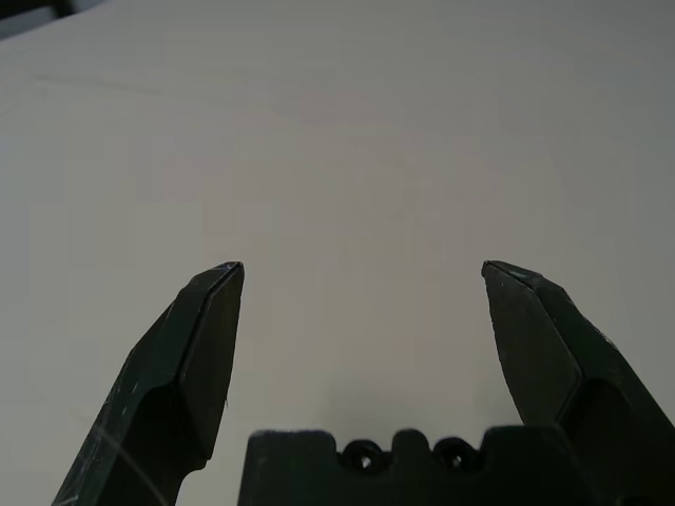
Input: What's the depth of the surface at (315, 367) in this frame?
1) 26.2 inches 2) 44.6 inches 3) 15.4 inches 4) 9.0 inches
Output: 4
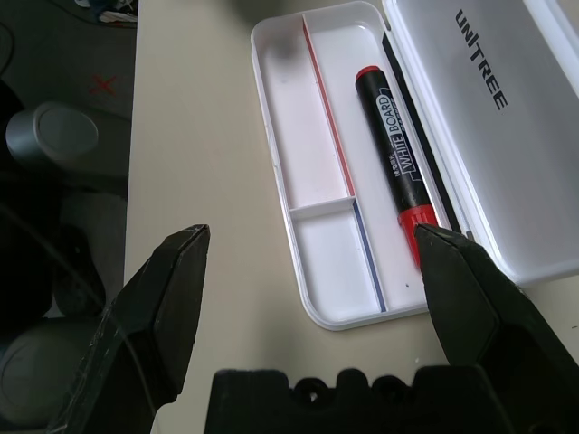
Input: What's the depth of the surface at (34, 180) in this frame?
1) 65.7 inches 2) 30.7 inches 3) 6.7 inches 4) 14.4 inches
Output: 4
